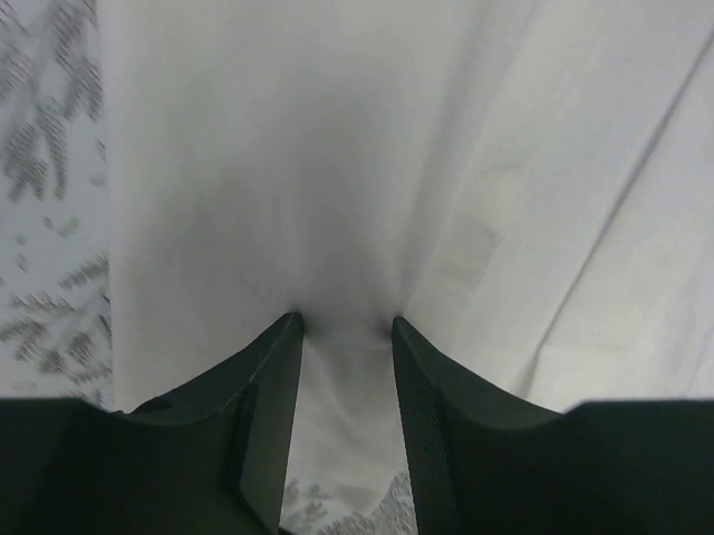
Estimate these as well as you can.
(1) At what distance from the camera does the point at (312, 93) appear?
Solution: Approximately 0.11 meters.
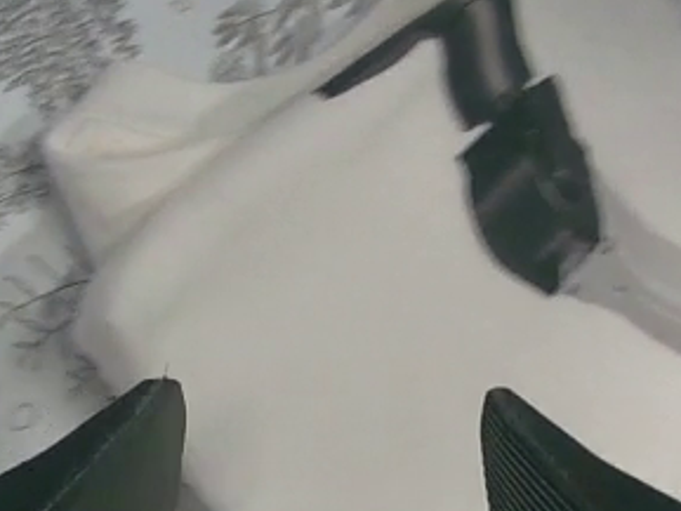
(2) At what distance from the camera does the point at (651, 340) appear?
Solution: Approximately 0.30 meters.
